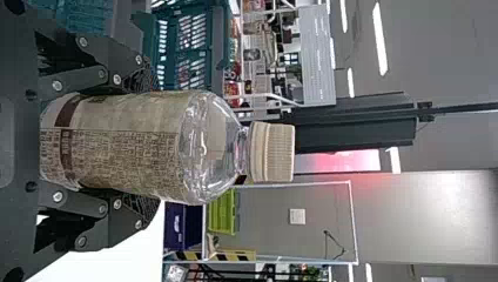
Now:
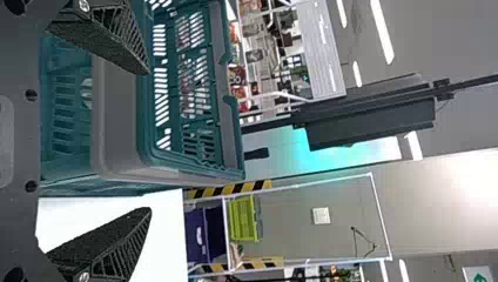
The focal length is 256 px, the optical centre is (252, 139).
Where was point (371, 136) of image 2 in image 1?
[354, 147]
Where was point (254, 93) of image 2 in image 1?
[247, 92]
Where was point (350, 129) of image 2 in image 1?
[335, 138]
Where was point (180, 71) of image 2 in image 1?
[177, 70]
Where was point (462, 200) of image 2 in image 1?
[429, 216]
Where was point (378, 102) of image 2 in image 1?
[365, 116]
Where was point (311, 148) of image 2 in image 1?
[296, 152]
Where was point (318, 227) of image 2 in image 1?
[293, 227]
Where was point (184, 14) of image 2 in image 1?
[188, 14]
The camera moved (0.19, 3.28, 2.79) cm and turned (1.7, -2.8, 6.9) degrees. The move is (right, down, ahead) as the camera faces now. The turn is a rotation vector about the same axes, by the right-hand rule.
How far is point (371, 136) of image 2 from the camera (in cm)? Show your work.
Match in image 1: (354, 147)
Lens distortion: small
Corrected for the turn = (354, 147) rotated by (-1.7, 2.8, -6.9) degrees = (370, 141)
Disparity in y = 141 − 136 = 5 px, too small to triangulate
Depth by eye ≈ 150.2 cm
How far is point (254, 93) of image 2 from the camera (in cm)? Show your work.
Match in image 1: (247, 92)
Lens distortion: small
Corrected for the turn = (247, 92) rotated by (-1.7, 2.8, -6.9) degrees = (254, 100)
Disparity in y = 100 − 93 = 7 px, too small to triangulate
Depth by eye ≈ 148.3 cm
